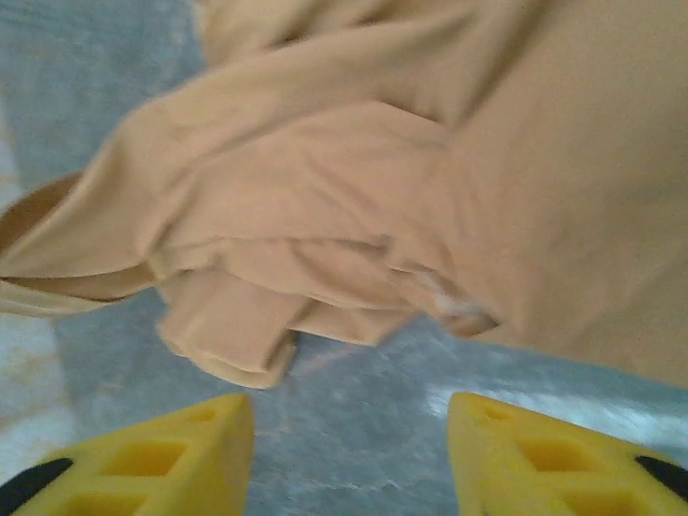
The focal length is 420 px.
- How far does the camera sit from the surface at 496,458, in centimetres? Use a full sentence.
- The camera is separated from the surface at 496,458 by 7 centimetres.
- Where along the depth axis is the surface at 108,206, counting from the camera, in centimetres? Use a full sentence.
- The surface at 108,206 appears at a camera distance of 30 centimetres.
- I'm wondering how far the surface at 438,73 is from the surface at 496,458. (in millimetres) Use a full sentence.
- The distance of the surface at 496,458 from the surface at 438,73 is about 169 millimetres.
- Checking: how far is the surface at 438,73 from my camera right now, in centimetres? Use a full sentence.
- The distance between the lens and the surface at 438,73 is 19 centimetres.
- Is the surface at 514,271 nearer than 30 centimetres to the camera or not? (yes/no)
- yes
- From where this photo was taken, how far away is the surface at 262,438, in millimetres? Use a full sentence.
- The camera is separated from the surface at 262,438 by 322 millimetres.
